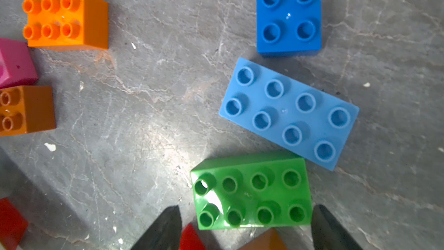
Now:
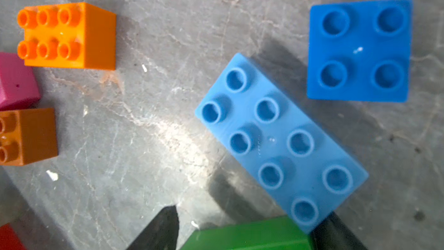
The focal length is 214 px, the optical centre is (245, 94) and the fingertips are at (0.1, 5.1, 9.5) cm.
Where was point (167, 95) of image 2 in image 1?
[153, 66]
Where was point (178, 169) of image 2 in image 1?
[164, 126]
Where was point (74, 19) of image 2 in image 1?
[74, 4]
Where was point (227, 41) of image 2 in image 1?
[201, 20]
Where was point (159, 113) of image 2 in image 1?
[147, 82]
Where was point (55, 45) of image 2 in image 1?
[57, 26]
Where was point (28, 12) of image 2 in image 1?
[33, 0]
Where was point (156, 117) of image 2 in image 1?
[144, 85]
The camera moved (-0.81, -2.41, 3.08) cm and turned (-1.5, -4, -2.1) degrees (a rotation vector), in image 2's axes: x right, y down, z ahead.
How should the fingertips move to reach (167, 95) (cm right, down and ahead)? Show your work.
Match in image 1: (153, 66)
Lens distortion: small, but non-square pixels can throw off triangulation
Depth ≈ 11.9 cm
Right of the camera = (x − centre x) × depth / focal length = (167 − 245) × 11.9 / 214 = -4.3 cm
Down from the camera = (y − centre y) × depth / focal length = (95 − 94) × 11.9 / 214 = 0.1 cm
Offset = (right, down, depth) − fingertips = (-4.3, 0.1, 11.9) − (0.1, 5.1, 9.5) = (-4.4, -5.0, 2.4) cm
Between the fingers? no
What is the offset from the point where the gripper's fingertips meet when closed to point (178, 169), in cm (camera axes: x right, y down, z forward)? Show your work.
Match in image 1: (164, 126)
Lens distortion: small
With the camera's turn undone = (164, 126) rotated by (1.5, 4, 2.1) degrees = (180, 117)
Shift in y = 117 − 169 = -52 px
Pixels from centre = 117 − 94 = 23 px
Depth = (focal length × move down − pixels from centre × move ahead) / shift = (214 × (-2.41) − 23 × 3.08) / (-52) = (-515.74 − 70.84) / (-52) = -586.58 / (-52) = 11.3 cm
Right of the camera ≈ -3.5 cm
Down from the camera ≈ 3.6 cm
Offset = (right, down, depth) − fingertips = (-3.5, 3.6, 11.3) − (0.1, 5.1, 9.5) = (-3.6, -1.5, 1.8) cm
Between the fingers? no
